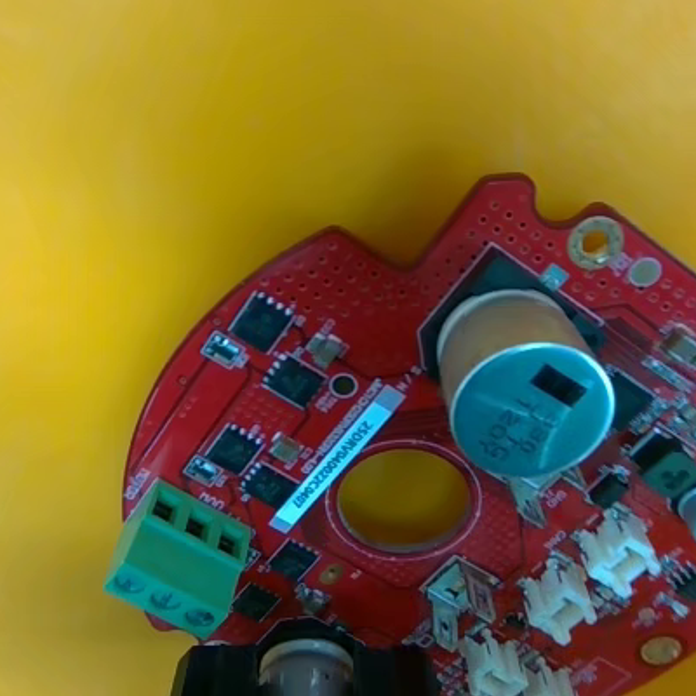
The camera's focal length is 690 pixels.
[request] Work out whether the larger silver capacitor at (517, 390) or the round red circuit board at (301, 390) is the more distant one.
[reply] The round red circuit board, I'd say.
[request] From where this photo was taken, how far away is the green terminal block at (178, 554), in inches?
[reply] About 3.4 inches from the camera.
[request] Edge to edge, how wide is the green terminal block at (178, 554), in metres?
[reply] 0.016 metres wide.
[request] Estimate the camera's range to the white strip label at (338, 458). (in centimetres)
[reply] It's roughly 9.3 centimetres from the lens.
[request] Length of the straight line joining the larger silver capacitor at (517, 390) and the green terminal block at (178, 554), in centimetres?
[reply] 4.8 centimetres
